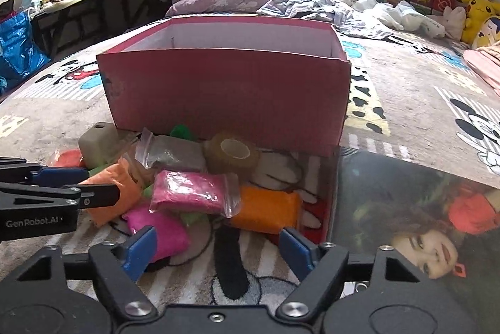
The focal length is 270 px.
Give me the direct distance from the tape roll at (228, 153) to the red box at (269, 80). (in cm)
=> 7.6 cm
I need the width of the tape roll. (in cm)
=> 4.8 cm
